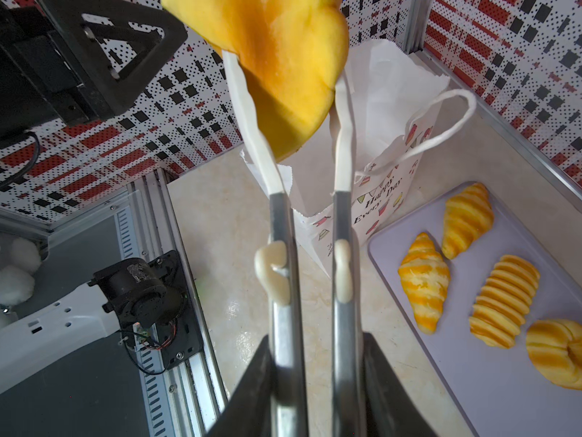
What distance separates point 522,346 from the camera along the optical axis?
13.88 inches

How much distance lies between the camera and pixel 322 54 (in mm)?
106

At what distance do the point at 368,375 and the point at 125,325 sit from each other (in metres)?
0.430

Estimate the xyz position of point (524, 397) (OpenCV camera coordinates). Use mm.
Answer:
(347, 249, 332)

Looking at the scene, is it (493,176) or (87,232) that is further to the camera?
(87,232)

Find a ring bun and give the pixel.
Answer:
[569,353]

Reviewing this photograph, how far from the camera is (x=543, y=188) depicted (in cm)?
42.6

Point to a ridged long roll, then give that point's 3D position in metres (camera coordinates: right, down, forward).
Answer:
(503, 299), at (0.334, 0.118, 0.353)

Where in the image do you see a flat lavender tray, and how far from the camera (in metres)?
[493, 378], 0.348 metres

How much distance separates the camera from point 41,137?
0.480 meters

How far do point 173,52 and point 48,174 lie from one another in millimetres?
521

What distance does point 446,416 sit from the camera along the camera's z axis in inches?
13.75

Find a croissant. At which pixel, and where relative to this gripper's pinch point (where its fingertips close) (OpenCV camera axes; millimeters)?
(425, 280), offset (209, 44, 283)

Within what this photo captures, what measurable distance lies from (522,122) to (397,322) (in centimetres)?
49.4

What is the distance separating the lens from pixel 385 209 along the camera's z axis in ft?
1.259

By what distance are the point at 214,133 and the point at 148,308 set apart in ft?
1.308

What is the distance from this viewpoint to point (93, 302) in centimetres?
35.8

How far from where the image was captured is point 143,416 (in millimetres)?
450

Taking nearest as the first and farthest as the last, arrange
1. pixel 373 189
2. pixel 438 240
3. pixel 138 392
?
pixel 373 189 < pixel 438 240 < pixel 138 392

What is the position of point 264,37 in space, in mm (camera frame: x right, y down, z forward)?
(-11, -74, 108)

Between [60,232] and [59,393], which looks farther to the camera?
[60,232]
